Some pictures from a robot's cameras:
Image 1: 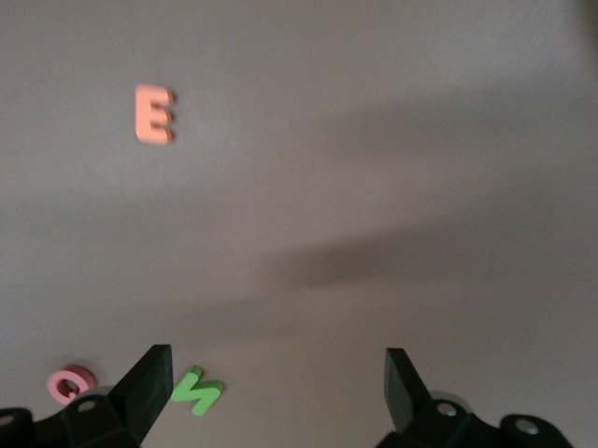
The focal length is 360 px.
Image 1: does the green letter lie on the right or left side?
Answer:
left
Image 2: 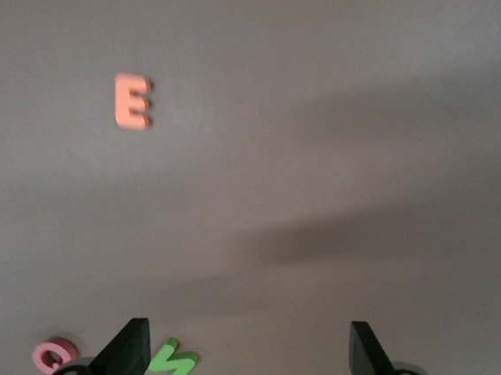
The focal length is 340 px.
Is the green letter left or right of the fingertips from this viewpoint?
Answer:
left
